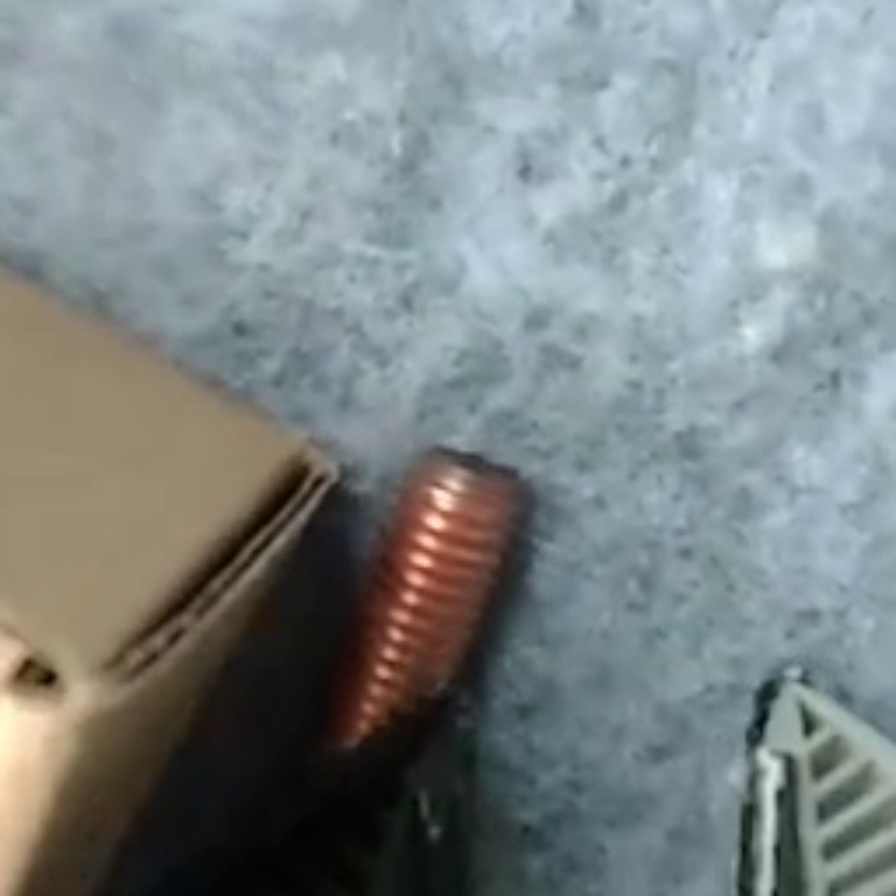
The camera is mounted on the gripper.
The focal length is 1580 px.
Query: Which one's further back, the cardboard box or the copper-coloured threaded bolt at 453,530? Tell me briefly.
Result: The copper-coloured threaded bolt, it's more distant.
Query: wondering how long the copper-coloured threaded bolt at 453,530 is
Tell me briefly.
Result: Approximately 2.3 centimetres.
Query: what is distance between the cardboard box at 8,537 and the copper-coloured threaded bolt at 453,530
Tell me briefly.
Result: About 3.9 centimetres, straight-line.
